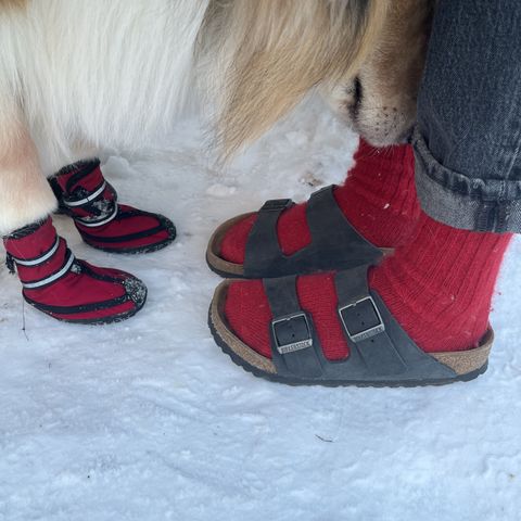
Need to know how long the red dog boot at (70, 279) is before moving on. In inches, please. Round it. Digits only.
6
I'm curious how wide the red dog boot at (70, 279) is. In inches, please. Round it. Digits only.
2
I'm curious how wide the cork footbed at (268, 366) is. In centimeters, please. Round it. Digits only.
9
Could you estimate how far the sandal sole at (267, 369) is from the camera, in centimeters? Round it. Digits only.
89
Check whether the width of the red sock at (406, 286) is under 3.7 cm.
no
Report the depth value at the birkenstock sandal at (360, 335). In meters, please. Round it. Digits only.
0.88
